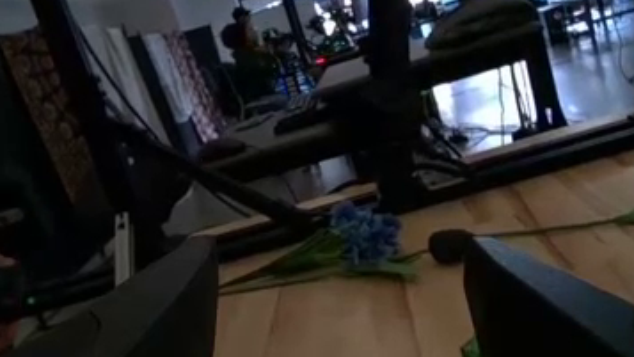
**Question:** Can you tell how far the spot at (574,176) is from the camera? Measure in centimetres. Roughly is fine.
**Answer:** About 71 centimetres.

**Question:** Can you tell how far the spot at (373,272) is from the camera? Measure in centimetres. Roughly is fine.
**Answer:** About 62 centimetres.

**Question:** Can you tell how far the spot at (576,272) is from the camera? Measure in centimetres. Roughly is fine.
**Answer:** About 50 centimetres.

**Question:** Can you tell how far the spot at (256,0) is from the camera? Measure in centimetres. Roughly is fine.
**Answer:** About 495 centimetres.

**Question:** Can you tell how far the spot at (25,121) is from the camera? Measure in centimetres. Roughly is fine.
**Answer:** About 333 centimetres.

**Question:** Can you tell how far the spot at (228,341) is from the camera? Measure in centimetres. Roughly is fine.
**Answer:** About 57 centimetres.

